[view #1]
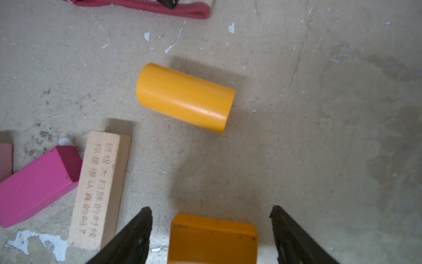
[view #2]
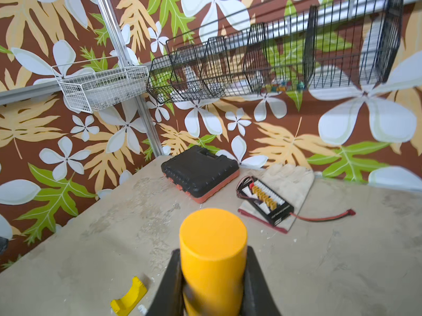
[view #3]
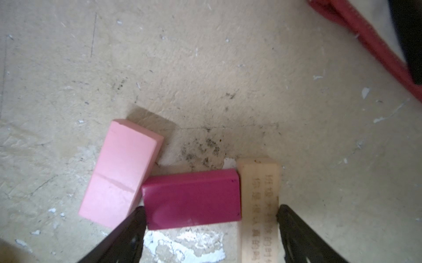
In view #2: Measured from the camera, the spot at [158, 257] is 16.9 inches away.
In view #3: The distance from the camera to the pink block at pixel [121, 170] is 3.5 inches.
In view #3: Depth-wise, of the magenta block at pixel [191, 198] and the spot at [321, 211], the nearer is the magenta block at pixel [191, 198].
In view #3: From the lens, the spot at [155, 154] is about 3.8 inches away.
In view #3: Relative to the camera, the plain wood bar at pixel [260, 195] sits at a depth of 3.8 inches.
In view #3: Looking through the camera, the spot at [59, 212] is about 4.1 inches away.
